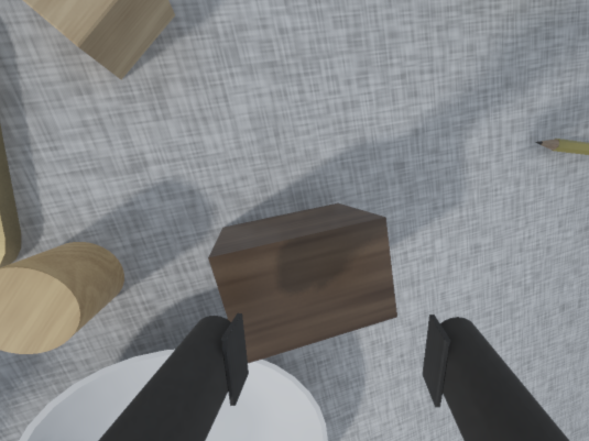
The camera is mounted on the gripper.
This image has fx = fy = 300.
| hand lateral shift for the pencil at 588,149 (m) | 0.19 to the right |
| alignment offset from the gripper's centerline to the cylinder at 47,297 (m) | 0.11 to the left, 0.00 up |
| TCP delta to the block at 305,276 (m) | 0.01 to the left, 0.01 up, 0.03 forward |
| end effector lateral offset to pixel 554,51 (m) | 0.15 to the right |
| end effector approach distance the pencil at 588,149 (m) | 0.16 |
